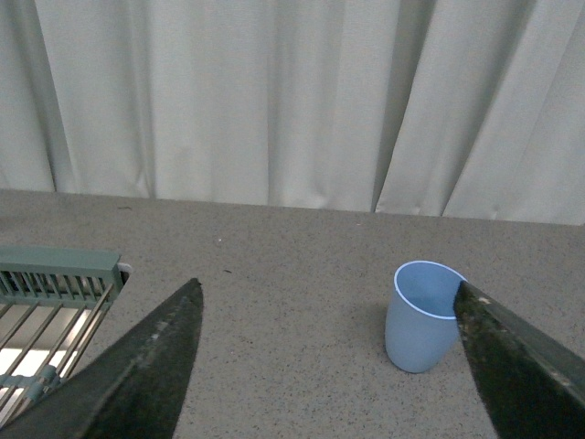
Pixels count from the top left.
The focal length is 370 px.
From the wrist cam's point of view, where is the cup relative to the gripper's aim, horizontally and vertically? -> To point right at the cup, I need to shift 0.109m to the right and 0.177m down.
What depth would a depth sensor at the camera report for the cup? -> In this image, the depth of the cup is roughly 0.334m.
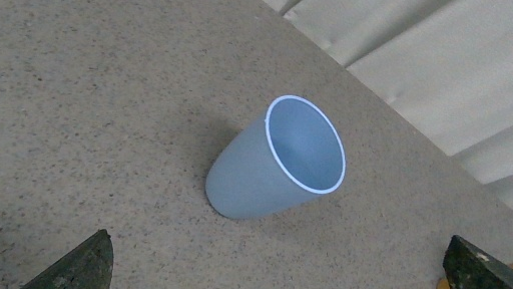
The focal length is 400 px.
What depth would a depth sensor at the camera report for the cup at (x=259, y=174)? -> In this image, the depth of the cup at (x=259, y=174) is roughly 0.281m.
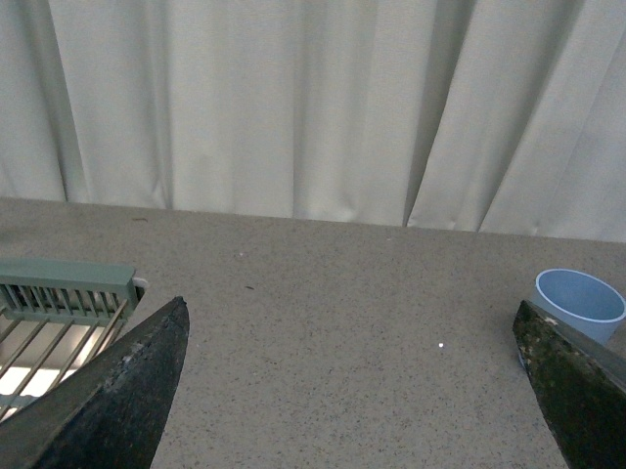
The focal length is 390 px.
What depth would a depth sensor at the camera report for the cup? -> In this image, the depth of the cup is roughly 0.425m.
